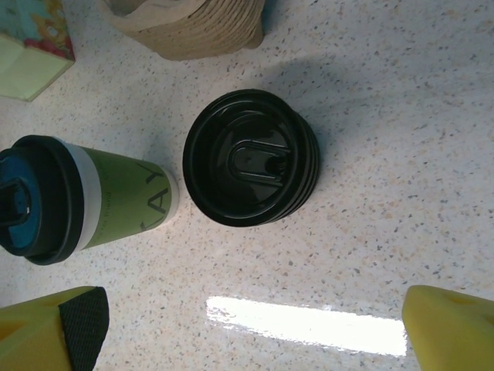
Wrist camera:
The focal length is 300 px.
Q1. To avoid crossing, the arm entering from the image's right edge should take which object, the cup or the black lid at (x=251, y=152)?
A1. The black lid

Q2. Coming at the cup from the side nearest the gripper: is that from the right or left in the image?
A2. Right

